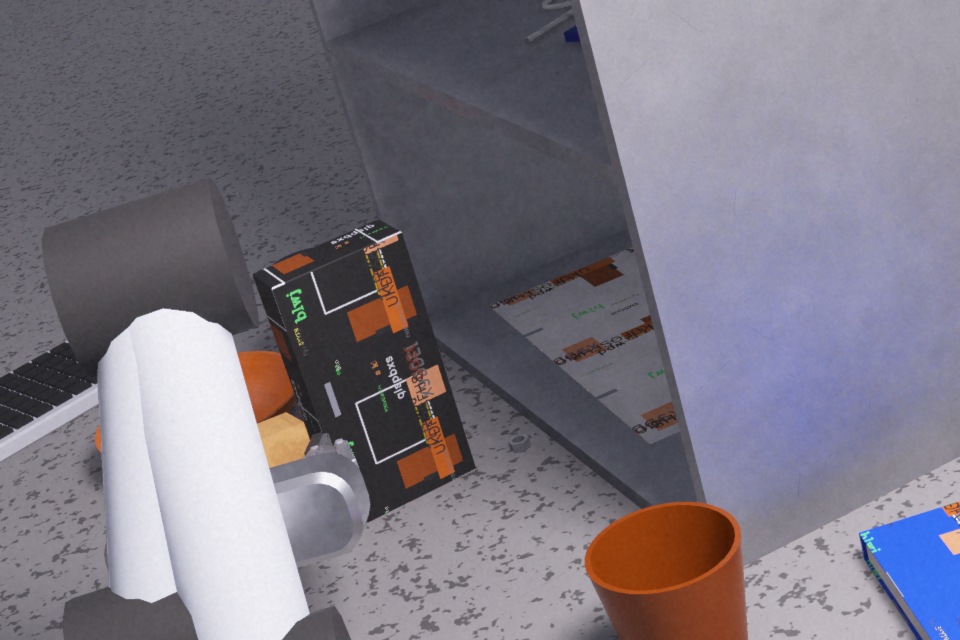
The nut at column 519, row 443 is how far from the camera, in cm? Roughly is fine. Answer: approximately 116 cm
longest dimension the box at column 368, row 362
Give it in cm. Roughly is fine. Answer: approximately 18 cm
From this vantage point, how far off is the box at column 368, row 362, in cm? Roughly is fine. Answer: approximately 110 cm
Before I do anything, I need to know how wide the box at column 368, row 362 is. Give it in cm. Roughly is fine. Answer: approximately 10 cm
